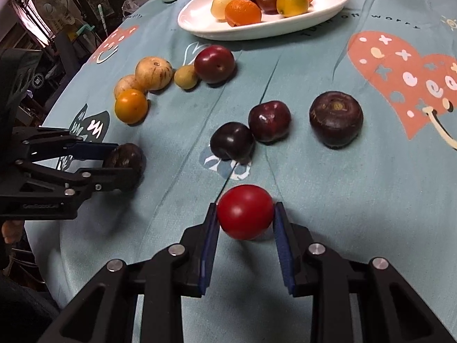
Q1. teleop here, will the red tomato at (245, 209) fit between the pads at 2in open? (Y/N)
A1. Y

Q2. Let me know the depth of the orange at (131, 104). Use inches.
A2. 7.7

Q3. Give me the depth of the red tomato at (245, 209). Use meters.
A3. 0.104

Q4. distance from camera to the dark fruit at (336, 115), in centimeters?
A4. 13.6

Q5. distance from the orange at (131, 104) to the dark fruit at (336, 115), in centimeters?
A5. 19.3

